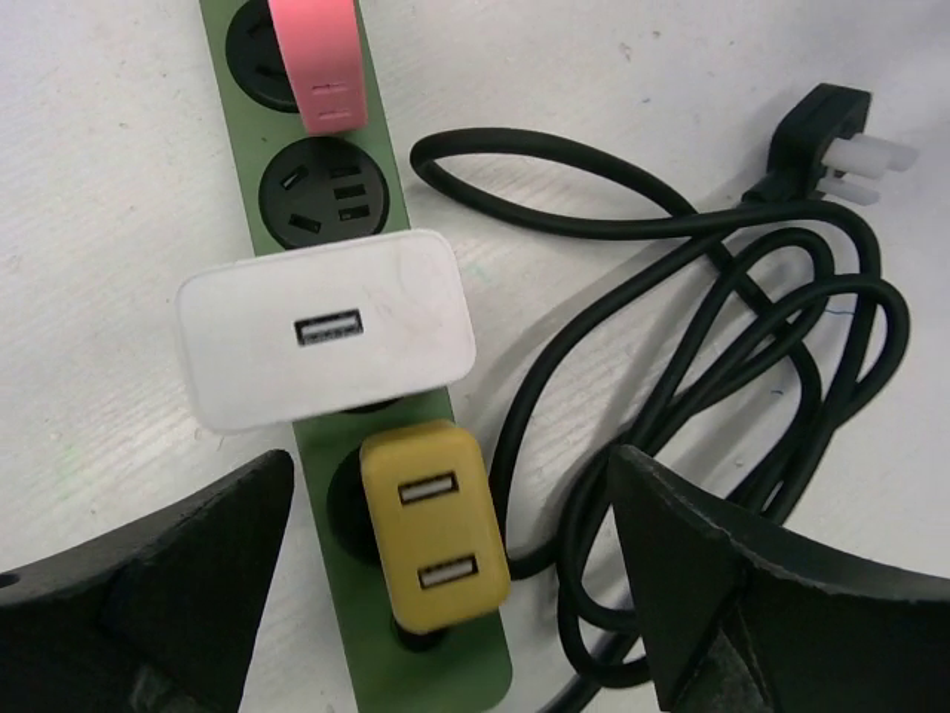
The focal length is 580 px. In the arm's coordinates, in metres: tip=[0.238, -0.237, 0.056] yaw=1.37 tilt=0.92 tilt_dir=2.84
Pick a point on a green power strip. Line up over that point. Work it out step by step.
Green power strip: at (463, 676)
Spot straight below the gripper: (452, 456)
Error right in the image ≈ 0.005 m
Error up in the image ≈ -0.064 m
Image right, in the arm's axes = (cos(yaw), sin(yaw)) = (cos(1.37), sin(1.37)) = (0.199, 0.980)
Image up, in the arm's axes = (-sin(yaw), cos(yaw)) = (-0.980, 0.199)
Move = error right · image right + error up · image up = 0.005 · (0.199, 0.980) + (-0.064) · (-0.980, 0.199) = (0.064, -0.008) m
Target = tip + move = (0.238, -0.237) + (0.064, -0.008) = (0.302, -0.245) m
Length of the move = √(0.064² + (-0.008)²) = 0.064 m
Already lined up (within 0.02 m)? 0.064 ≥ 0.02, so no
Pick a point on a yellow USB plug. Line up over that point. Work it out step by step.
Yellow USB plug: at (423, 471)
Spot straight below the gripper: (452, 456)
Error right in the image ≈ -0.009 m
Error up in the image ≈ -0.001 m
Image right, in the arm's axes = (cos(yaw), sin(yaw)) = (cos(1.37), sin(1.37)) = (0.199, 0.980)
Image up, in the arm's axes = (-sin(yaw), cos(yaw)) = (-0.980, 0.199)
Move = error right · image right + error up · image up = -0.009 · (0.199, 0.980) + (-0.001) · (-0.980, 0.199) = (-0.001, -0.009) m
Target = tip + move = (0.238, -0.237) + (-0.001, -0.009) = (0.237, -0.246) m
Length of the move = √((-0.001)² + (-0.009)²) = 0.009 m
Already lined up (within 0.02 m)? 0.009 < 0.02, so yes
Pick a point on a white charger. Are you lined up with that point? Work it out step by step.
White charger: at (294, 334)
Spot straight below the gripper: (452, 456)
Error right in the image ≈ -0.034 m
Error up in the image ≈ 0.026 m
Image right, in the arm's axes = (cos(yaw), sin(yaw)) = (cos(1.37), sin(1.37)) = (0.199, 0.980)
Image up, in the arm's axes = (-sin(yaw), cos(yaw)) = (-0.980, 0.199)
Move = error right · image right + error up · image up = -0.034 · (0.199, 0.980) + 0.026 · (-0.980, 0.199) = (-0.032, -0.028) m
Target = tip + move = (0.238, -0.237) + (-0.032, -0.028) = (0.206, -0.265) m
Length of the move = √((-0.032)² + (-0.028)²) = 0.043 m
Lined up (within 0.02 m)? 0.043 ≥ 0.02, so no
